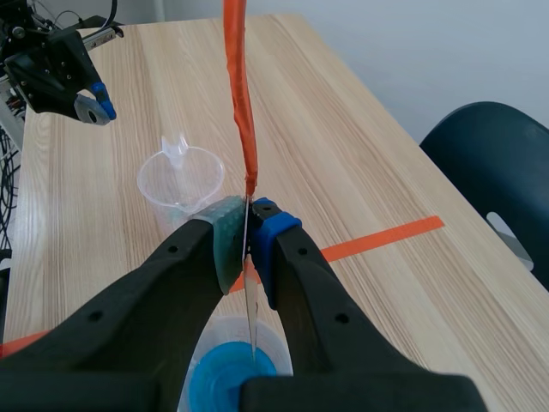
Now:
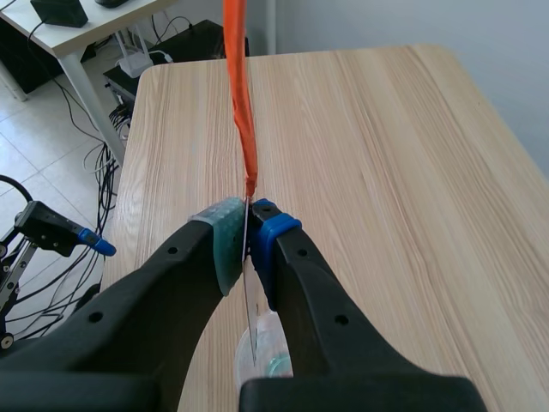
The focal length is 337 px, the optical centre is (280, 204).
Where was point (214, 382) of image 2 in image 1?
[130, 233]
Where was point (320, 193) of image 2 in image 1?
[205, 111]
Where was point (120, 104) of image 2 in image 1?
[13, 95]
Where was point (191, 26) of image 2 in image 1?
[81, 20]
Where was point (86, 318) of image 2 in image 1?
on the gripper
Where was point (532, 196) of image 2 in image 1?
[359, 101]
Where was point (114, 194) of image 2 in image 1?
[15, 194]
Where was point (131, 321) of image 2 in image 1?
on the gripper
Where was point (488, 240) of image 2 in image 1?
[330, 127]
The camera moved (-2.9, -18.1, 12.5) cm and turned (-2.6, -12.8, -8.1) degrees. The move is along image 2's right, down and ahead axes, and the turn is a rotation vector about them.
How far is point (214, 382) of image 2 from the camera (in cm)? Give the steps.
Match in image 1: (130, 233)
Lens distortion: small
With the camera's turn undone = (130, 233) rotated by (2.6, 12.8, 8.1) degrees = (212, 201)
Disparity in y = 201 − 382 = -181 px
Pixels from centre = 201 − 204 = -3 px
Depth = (focal length × move down − pixels from centre × move ahead) / disparity = (337 × (-18.1) − (-3) × 12.5) / (-181) = (-6099.7 − (-37.5)) / (-181) = -6062.2 / (-181) = 33.5 cm
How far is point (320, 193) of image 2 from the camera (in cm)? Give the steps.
Match in image 1: (205, 111)
Lens distortion: small
With the camera's turn undone = (205, 111) rotated by (2.6, 12.8, 8.1) degrees = (295, 92)
Disparity in y = 92 − 193 = -101 px
Pixels from centre = 92 − 204 = -112 px
Depth = (focal length × move down − pixels from centre × move ahead) / disparity = (337 × (-18.1) − (-112) × 12.5) / (-101) = (-6099.7 − (-1400)) / (-101) = -4699.7 / (-101) = 46.5 cm
